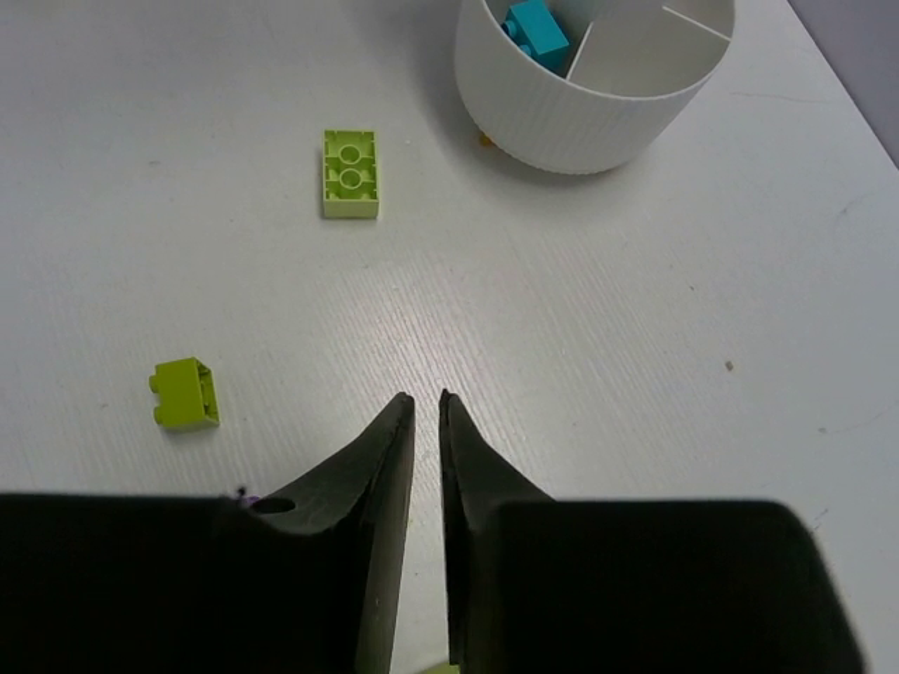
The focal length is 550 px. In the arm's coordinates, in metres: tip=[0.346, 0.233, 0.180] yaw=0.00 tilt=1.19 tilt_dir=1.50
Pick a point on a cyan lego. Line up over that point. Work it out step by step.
Cyan lego: at (537, 28)
Where the gripper would land: (385, 459)
Offset right in the picture ~ 0.061 m
Offset up in the picture ~ 0.208 m
Picture right, in the arm's axes = (cos(yaw), sin(yaw)) = (cos(0.00), sin(0.00)) = (1.000, 0.000)
Picture up, in the arm's axes = (-sin(yaw), cos(yaw)) = (0.000, 1.000)
Move = offset right * picture right + offset up * picture up = 0.061 * (1.000, 0.000) + 0.208 * (0.000, 1.000) = (0.061, 0.208) m
Target = tip + move = (0.346, 0.233) + (0.061, 0.208) = (0.407, 0.441) m
Distance to move = sqrt(0.061**2 + 0.208**2) = 0.217 m
Lined up already (within 0.02 m)? 0.217 >= 0.02, so no
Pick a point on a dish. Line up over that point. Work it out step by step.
Dish: at (576, 118)
Where the gripper would land: (385, 459)
Offset right in the picture ~ 0.088 m
Offset up in the picture ~ 0.171 m
Picture right, in the arm's axes = (cos(yaw), sin(yaw)) = (cos(0.00), sin(0.00)) = (1.000, 0.000)
Picture up, in the arm's axes = (-sin(yaw), cos(yaw)) = (0.000, 1.000)
Move = offset right * picture right + offset up * picture up = 0.088 * (1.000, 0.000) + 0.171 * (0.000, 1.000) = (0.088, 0.171) m
Target = tip + move = (0.346, 0.233) + (0.088, 0.171) = (0.434, 0.404) m
Distance to move = sqrt(0.088**2 + 0.171**2) = 0.192 m
Lined up already (within 0.02 m)? 0.192 >= 0.02, so no
